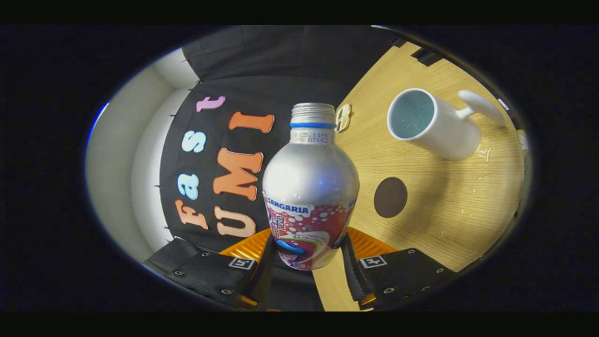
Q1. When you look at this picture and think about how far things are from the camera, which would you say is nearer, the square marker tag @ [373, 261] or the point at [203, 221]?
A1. square marker tag @ [373, 261]

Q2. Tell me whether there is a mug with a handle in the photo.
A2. Yes, there is a white mug with a handle on the wooden surface.

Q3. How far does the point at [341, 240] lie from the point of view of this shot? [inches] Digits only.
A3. 4.5

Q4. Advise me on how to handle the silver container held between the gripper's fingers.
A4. Keep it upright and grip it firmly but gently around its body, since its neck appears to be uncapped.

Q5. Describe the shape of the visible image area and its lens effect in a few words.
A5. Oval fisheye view with black borders

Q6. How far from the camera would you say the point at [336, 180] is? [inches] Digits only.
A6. 3.3

